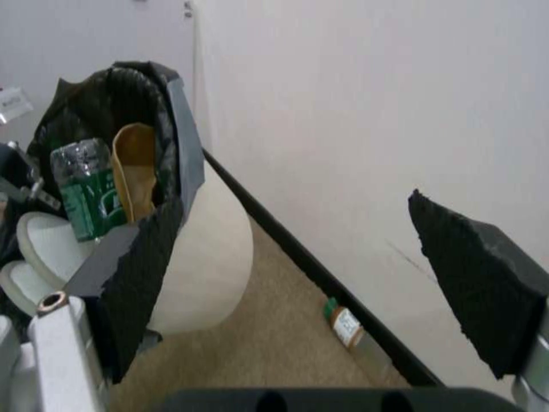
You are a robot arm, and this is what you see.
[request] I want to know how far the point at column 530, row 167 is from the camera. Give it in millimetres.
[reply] 409 mm
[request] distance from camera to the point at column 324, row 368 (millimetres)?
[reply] 624 mm
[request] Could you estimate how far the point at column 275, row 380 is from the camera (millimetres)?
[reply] 578 mm
